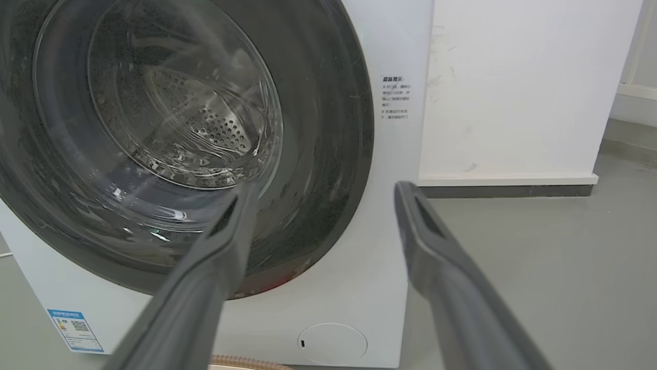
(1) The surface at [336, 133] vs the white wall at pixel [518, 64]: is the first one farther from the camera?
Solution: No.
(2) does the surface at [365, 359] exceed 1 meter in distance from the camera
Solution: No.
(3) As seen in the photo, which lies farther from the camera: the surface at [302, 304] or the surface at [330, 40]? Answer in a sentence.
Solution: The surface at [302, 304] lies farther out.
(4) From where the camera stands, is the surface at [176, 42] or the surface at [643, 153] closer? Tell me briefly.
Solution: Looks like the surface at [176, 42].
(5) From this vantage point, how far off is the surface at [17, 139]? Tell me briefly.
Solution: Somewhere near 0.40 meters.
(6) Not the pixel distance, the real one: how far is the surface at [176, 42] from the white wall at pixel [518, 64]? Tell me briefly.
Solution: Roughly 0.77 meters.
